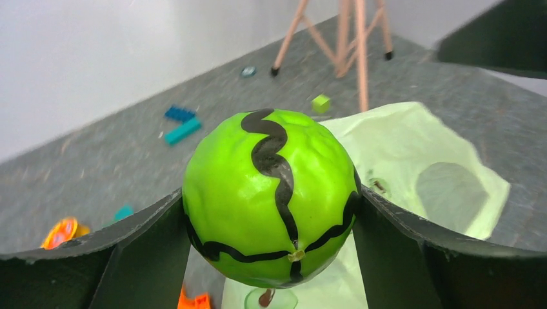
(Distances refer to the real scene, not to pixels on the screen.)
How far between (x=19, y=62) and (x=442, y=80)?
81.9cm

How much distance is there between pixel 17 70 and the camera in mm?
501

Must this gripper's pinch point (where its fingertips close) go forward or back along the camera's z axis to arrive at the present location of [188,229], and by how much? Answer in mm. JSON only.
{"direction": "back", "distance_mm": 32}

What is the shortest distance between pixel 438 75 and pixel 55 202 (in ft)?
2.585

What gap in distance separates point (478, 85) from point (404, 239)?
63.5 centimetres

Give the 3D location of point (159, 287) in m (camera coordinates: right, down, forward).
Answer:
(-0.042, 0.047, 0.098)

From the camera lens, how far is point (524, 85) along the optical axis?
0.553 metres

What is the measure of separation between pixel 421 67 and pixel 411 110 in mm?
376

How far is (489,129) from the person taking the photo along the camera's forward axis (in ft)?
1.604

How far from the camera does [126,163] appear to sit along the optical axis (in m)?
0.527

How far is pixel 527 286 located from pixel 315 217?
0.060 metres

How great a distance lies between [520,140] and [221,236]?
1.859 ft

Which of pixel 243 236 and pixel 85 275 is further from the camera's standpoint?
pixel 243 236

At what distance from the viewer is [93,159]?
541 mm

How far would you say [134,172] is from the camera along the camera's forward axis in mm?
510

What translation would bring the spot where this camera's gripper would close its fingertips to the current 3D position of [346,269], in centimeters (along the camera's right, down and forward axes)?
(6.6, 8.9, 11.2)

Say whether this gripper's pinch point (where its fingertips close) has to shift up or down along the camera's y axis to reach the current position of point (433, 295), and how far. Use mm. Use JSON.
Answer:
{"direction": "down", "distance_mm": 17}

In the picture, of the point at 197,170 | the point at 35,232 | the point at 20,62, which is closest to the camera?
the point at 197,170

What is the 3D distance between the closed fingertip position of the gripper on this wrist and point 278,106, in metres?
0.457

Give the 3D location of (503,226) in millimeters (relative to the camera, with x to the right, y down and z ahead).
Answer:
(306, 96, 375)

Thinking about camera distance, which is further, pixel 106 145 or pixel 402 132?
pixel 106 145

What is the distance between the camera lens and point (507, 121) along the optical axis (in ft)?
1.630

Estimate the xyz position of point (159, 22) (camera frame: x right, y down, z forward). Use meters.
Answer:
(-0.253, -0.283, 0.588)

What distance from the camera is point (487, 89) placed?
0.559 m

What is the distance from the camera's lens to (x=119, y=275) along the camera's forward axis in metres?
0.073

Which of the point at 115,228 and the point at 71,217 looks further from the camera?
the point at 71,217

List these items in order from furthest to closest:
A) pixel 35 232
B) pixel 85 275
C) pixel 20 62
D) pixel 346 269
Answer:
pixel 20 62 > pixel 35 232 > pixel 346 269 > pixel 85 275
